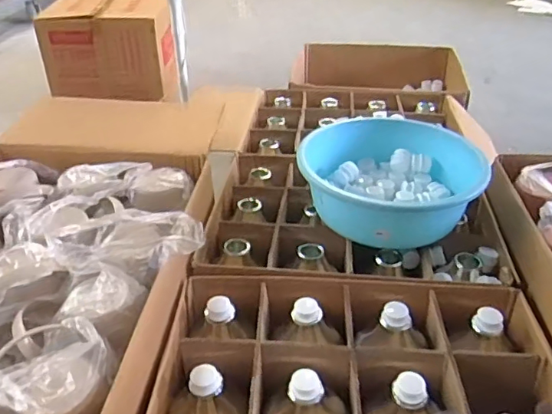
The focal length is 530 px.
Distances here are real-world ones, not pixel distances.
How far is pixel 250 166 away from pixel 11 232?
578 millimetres

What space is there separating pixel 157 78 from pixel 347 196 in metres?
1.537

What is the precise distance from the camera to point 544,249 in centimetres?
90.0

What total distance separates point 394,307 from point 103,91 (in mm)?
1774

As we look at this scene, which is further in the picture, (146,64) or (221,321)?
(146,64)

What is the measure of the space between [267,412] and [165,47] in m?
1.872

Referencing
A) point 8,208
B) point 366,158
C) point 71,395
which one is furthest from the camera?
point 366,158

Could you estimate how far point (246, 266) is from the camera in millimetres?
1018

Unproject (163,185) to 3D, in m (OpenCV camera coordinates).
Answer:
(-0.230, -0.045, 1.083)

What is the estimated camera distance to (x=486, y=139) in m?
1.594

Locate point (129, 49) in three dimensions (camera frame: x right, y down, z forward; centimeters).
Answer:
(-60.4, -65.2, 218.9)

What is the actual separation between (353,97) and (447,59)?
1.919ft

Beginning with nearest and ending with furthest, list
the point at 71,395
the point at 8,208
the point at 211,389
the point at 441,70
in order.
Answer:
the point at 71,395, the point at 211,389, the point at 8,208, the point at 441,70

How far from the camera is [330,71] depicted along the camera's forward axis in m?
2.157

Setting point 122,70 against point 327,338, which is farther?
point 122,70

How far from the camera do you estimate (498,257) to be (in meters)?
1.023

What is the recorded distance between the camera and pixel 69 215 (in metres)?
1.034

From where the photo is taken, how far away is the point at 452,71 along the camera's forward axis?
2002 millimetres

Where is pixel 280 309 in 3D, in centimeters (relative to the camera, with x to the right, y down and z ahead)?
(0.9, 18.4, 94.8)

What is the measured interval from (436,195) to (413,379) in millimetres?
482

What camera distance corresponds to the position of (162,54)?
91.09 inches

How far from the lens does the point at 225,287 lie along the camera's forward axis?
0.939 metres

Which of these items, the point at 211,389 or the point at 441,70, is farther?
the point at 441,70
